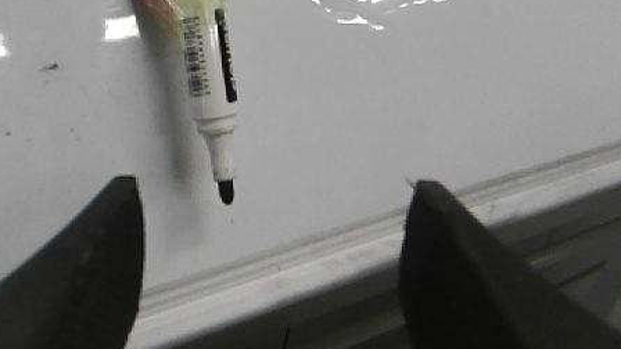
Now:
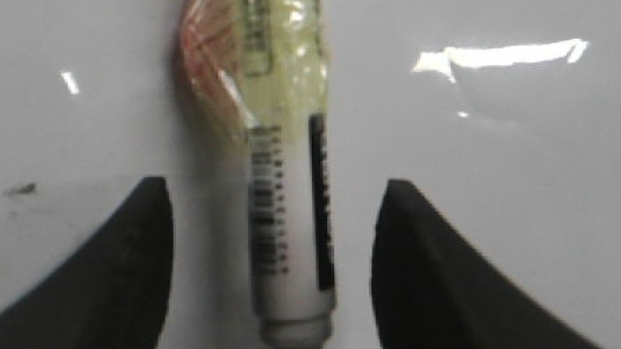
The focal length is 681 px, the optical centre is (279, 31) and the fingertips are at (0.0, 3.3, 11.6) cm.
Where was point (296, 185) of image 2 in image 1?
[210, 47]
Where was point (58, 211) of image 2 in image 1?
[73, 77]
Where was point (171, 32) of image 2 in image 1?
out of view
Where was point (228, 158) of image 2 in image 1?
[171, 43]
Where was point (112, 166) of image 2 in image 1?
[103, 51]
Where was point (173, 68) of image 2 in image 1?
out of view
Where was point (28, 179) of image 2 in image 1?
[52, 61]
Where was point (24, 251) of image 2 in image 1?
[55, 101]
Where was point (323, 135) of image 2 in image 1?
[224, 20]
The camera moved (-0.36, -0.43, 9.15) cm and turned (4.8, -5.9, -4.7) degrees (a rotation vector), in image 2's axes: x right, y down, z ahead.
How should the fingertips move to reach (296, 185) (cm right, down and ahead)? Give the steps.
Match in image 1: (210, 47)
Lens distortion: small
With the camera's turn undone = (210, 47) rotated by (-4.8, 5.9, 4.7) degrees = (277, 101)
Parallax in y = 101 − 185 = -84 px
Pixels from centre = 101 − 31 = 70 px
Depth = (focal length × move down − pixels from centre × move ahead) / parallax = (681 × (-0.43) − 70 × 9.15) / (-84) = (-292.83 − 640.5) / (-84) = -933.33 / (-84) = 11.1 cm
Right of the camera = (x − centre x) × depth / focal length = (296 − 279) × 11.1 / 681 = 0.3 cm
Down from the camera = (y − centre y) × depth / focal length = (185 − 31) × 11.1 / 681 = 2.5 cm
Offset = (right, down, depth) − fingertips = (0.3, 2.5, 11.1) − (0.0, 3.3, 11.6) = (0.3, -0.8, -0.5) cm
Between the fingers? yes
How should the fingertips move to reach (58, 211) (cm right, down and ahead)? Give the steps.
Match in image 1: (73, 77)
Lens distortion: small
With the camera's turn undone = (73, 77) rotated by (-4.8, 5.9, 4.7) degrees = (141, 119)
Parallax in y = 119 − 211 = -92 px
Pixels from centre = 119 − 31 = 88 px
Depth = (focal length × move down − pixels from centre × move ahead) / parallax = (681 × (-0.43) − 88 × 9.15) / (-92) = (-292.83 − 805.2) / (-92) = -1098.03 / (-92) = 11.9 cm
Right of the camera = (x − centre x) × depth / focal length = (58 − 279) × 11.9 / 681 = -3.9 cm
Down from the camera = (y − centre y) × depth / focal length = (211 − 31) × 11.9 / 681 = 3.1 cm
Offset = (right, down, depth) − fingertips = (-3.9, 3.1, 11.9) − (0.0, 3.3, 11.6) = (-3.9, -0.2, 0.3) cm
Between the fingers? maybe
